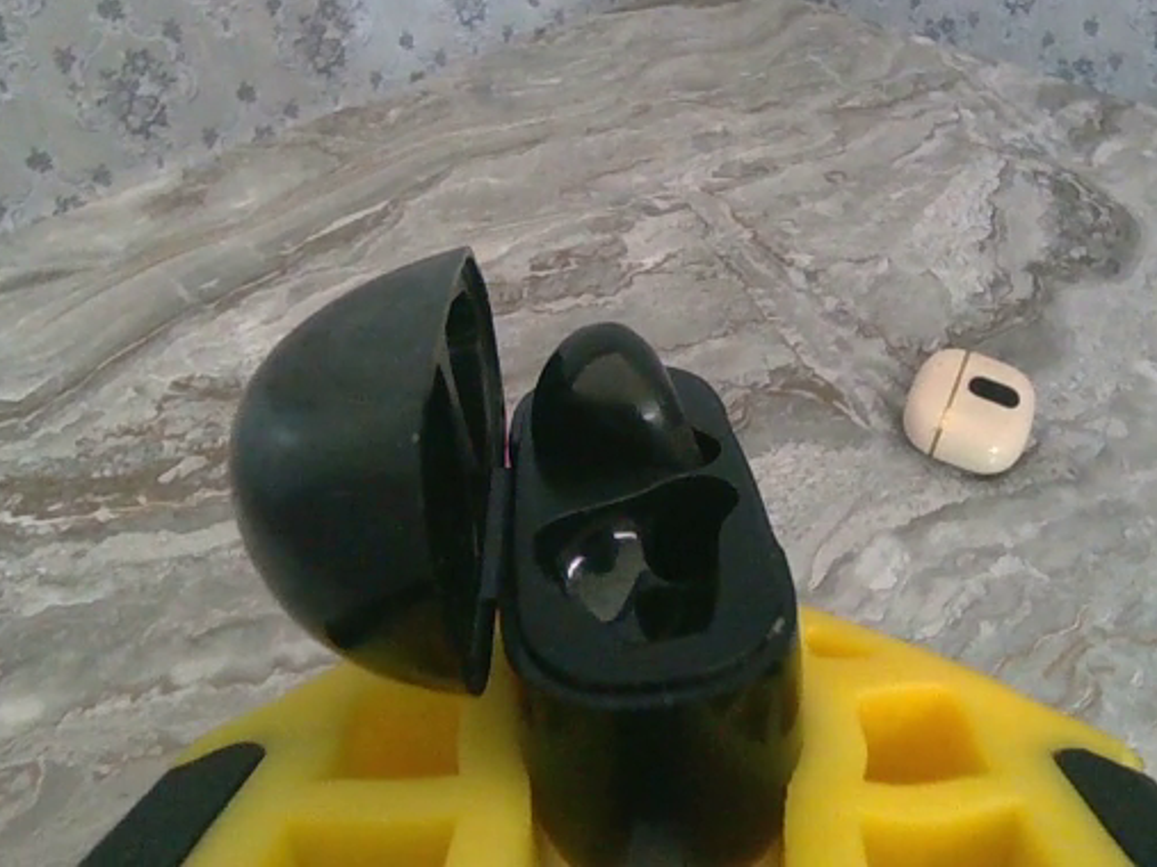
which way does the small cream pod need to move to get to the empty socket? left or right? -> Left
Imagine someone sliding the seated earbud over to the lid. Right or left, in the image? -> Left
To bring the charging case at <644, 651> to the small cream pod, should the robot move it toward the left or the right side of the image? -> Right
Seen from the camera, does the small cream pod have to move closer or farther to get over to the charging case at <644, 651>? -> Closer
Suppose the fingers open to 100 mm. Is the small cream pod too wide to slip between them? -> No
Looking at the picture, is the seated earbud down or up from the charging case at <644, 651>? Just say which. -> Up
